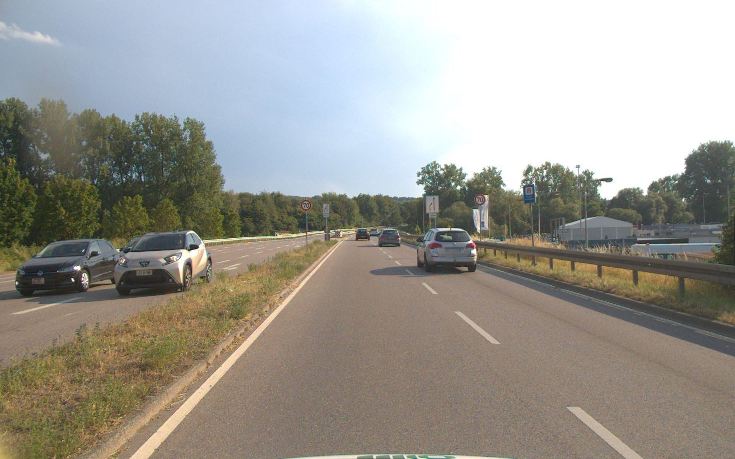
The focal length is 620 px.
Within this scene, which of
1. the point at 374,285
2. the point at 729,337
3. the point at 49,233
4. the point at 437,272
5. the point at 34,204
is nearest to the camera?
the point at 729,337

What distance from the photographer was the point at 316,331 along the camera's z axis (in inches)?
370

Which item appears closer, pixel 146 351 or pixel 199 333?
pixel 146 351

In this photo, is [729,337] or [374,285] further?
[374,285]

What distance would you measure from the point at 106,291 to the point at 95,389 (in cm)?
1352

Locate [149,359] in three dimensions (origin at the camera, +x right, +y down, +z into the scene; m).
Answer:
(-2.28, 1.30, 6.28)

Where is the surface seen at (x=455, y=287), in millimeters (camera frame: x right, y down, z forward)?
(2170, 1537, 16295)

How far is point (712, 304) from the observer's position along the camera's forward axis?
10.6 metres

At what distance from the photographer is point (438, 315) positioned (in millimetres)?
11026

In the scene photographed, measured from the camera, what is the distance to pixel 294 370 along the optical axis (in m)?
6.70

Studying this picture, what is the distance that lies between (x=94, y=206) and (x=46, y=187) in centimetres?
523

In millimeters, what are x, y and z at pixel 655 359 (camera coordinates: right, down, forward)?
(3288, 1490, 7214)

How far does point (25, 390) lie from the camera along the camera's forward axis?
17.0 feet

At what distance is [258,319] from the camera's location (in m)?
10.1

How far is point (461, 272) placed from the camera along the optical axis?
21.4 m

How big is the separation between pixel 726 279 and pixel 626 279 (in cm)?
662

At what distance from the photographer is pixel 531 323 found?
33.0 ft

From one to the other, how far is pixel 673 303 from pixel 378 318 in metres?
5.34

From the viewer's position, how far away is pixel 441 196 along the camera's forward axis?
5900cm

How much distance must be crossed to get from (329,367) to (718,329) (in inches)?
242

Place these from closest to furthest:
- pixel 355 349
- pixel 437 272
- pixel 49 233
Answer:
pixel 355 349 → pixel 437 272 → pixel 49 233

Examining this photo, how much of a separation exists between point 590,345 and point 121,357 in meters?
5.74

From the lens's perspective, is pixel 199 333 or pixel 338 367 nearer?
pixel 338 367
